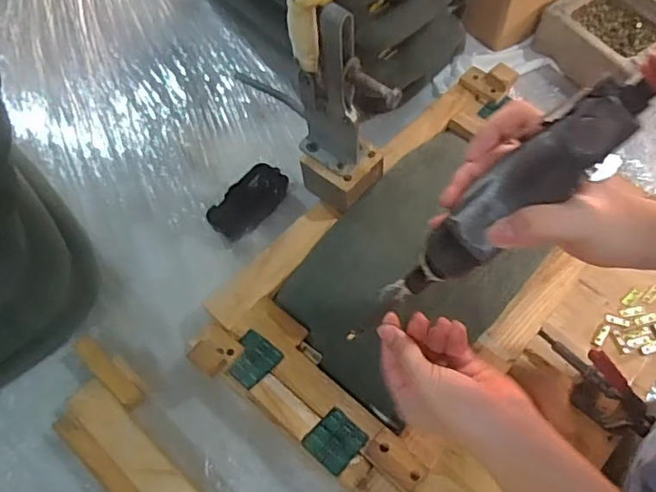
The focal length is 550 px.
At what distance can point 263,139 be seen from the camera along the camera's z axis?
0.772m

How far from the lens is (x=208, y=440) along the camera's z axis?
0.591 m

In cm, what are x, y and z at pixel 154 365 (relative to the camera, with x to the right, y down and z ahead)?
(-19.3, 13.5, 63.1)

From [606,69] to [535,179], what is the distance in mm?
531

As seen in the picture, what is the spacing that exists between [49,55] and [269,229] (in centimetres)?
43.4

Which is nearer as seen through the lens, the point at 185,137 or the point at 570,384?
the point at 570,384

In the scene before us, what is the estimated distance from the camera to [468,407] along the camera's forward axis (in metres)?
0.398

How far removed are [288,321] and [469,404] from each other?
0.236 meters

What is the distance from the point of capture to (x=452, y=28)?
2.526 feet

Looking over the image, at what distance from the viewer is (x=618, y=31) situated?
2.671 ft

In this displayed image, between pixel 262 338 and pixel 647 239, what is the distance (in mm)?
375

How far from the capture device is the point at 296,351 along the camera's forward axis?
0.564m

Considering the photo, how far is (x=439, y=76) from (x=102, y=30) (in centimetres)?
50.6

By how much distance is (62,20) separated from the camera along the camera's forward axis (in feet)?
2.863

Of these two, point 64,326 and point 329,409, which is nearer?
point 329,409

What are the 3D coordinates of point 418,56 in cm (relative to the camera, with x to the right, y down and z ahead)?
(12.2, -24.9, 72.4)

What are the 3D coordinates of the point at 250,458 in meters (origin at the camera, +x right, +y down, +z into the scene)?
(-0.081, 0.225, 0.579)

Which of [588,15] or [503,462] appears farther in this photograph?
[588,15]

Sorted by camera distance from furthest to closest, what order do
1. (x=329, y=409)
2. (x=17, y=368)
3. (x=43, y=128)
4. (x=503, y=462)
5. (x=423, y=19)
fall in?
(x=43, y=128), (x=423, y=19), (x=17, y=368), (x=329, y=409), (x=503, y=462)

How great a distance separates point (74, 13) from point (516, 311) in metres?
0.780

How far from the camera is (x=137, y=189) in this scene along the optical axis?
2.416 feet

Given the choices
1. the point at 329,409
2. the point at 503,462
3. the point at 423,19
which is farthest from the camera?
the point at 423,19

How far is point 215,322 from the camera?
1.927ft
